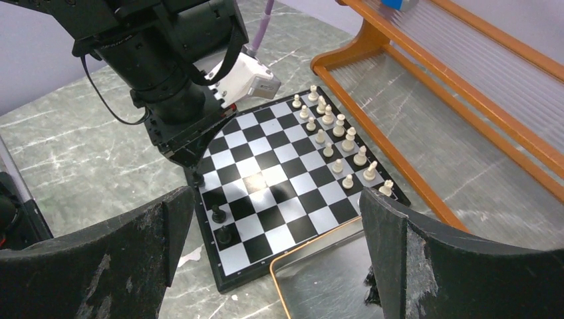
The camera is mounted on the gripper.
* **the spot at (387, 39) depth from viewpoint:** 61.9cm
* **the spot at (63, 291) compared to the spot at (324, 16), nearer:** The spot at (63, 291)
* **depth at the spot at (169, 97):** 27.9cm
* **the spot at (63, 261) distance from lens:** 6.5cm
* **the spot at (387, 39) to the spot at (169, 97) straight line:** 51.3cm
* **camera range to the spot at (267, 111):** 52.5cm
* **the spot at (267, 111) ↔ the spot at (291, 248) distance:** 25.6cm
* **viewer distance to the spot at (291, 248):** 37.4cm
